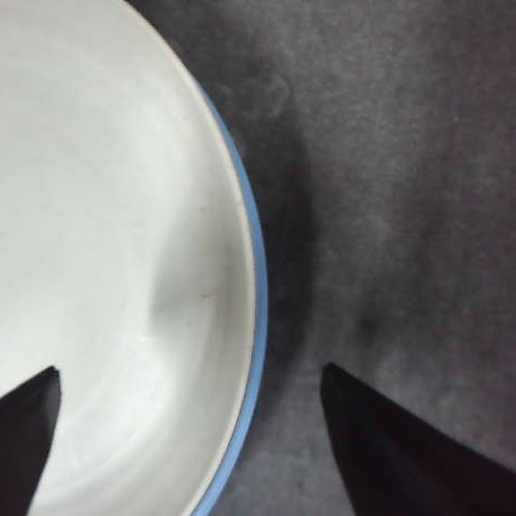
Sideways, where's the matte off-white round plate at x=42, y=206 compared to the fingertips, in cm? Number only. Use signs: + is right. -5
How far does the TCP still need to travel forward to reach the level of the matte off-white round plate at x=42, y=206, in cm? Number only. 7
